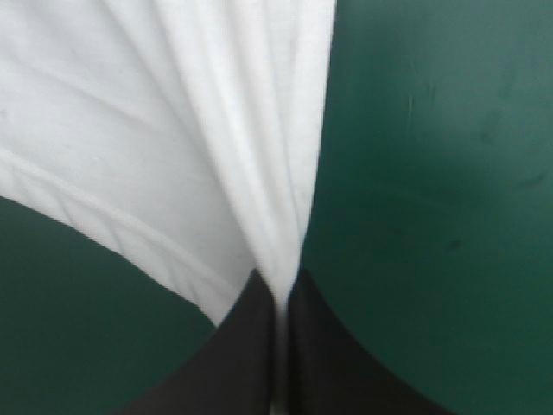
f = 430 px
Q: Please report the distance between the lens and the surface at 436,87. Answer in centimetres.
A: 12.5 cm.
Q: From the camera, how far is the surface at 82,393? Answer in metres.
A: 0.198 m.
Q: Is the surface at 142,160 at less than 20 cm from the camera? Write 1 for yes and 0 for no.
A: 1
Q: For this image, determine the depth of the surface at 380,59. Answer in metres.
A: 0.125 m.
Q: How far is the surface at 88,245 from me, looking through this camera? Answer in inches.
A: 6.9 in.
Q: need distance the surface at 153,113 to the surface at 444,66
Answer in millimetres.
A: 98 mm.
